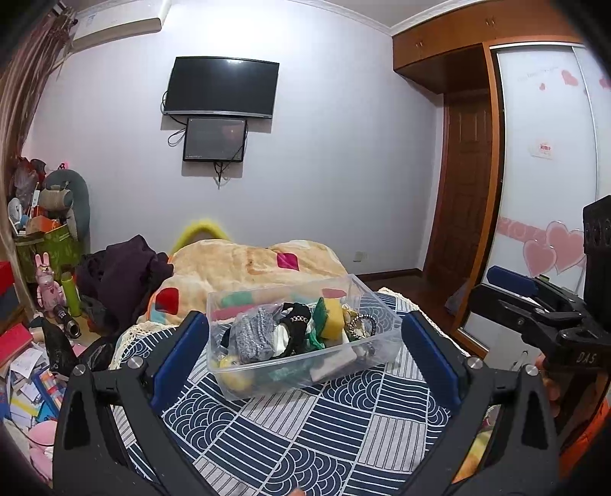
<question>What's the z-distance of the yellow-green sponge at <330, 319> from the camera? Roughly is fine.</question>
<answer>287 mm</answer>
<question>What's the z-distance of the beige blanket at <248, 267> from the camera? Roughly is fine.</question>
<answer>812 mm</answer>
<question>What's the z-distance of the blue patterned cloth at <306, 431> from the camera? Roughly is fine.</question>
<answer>207 mm</answer>
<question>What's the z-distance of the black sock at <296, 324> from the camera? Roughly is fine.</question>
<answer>279 mm</answer>
